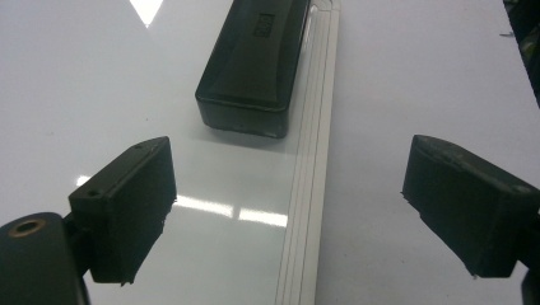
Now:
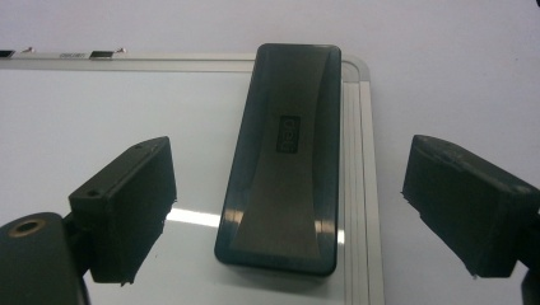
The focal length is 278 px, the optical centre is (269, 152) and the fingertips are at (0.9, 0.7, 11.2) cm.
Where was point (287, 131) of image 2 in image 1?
[263, 23]
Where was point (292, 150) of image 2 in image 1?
[265, 35]
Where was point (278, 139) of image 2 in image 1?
[255, 28]
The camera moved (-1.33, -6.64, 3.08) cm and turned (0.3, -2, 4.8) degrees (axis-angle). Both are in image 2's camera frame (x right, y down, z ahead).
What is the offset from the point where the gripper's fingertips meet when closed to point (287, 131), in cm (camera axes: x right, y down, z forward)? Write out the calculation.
In image 1: (263, 23)
Lens distortion: small
Without the rotation = (263, 23) rotated by (-0.3, 2, -4.8) degrees = (262, 25)
Disparity in y = 25 - 131 = -106 px
Pixels from centre = 25 - 152 = -127 px
Depth = (focal length · move down - pixels from centre · move ahead) / disparity = (278 · (-6.64) - (-127) · 3.08) / (-106) = (-1845.92 - (-391.16)) / (-106) = -1454.76 / (-106) = 13.7 cm
Right of the camera = (x - centre x) · depth / focal length = (287 - 269) · 13.7 / 278 = 0.9 cm
Down from the camera = (y - centre y) · depth / focal length = (131 - 152) · 13.7 / 278 = -1.0 cm
From the fingertips = (right, down, depth) - fingertips = (0.9, -1.0, 13.7) - (0.9, 0.7, 11.2) = (0.0, -1.7, 2.5) cm
Between the fingers? no
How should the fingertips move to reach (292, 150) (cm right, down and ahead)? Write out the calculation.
In image 1: (265, 35)
Lens distortion: small
Without the rotation = (265, 35) rotated by (-0.3, 2, -4.8) degrees = (265, 37)
Disparity in y = 37 - 150 = -113 px
Pixels from centre = 37 - 152 = -115 px
Depth = (focal length · move down - pixels from centre · move ahead) / disparity = (278 · (-6.64) - (-115) · 3.08) / (-113) = (-1845.92 - (-354.2)) / (-113) = -1491.72 / (-113) = 13.2 cm
Right of the camera = (x - centre x) · depth / focal length = (292 - 269) · 13.2 / 278 = 1.1 cm
Down from the camera = (y - centre y) · depth / focal length = (150 - 152) · 13.2 / 278 = -0.1 cm
From the fingertips = (right, down, depth) - fingertips = (1.1, -0.1, 13.2) - (0.9, 0.7, 11.2) = (0.2, -0.8, 2.0) cm
Between the fingers? no
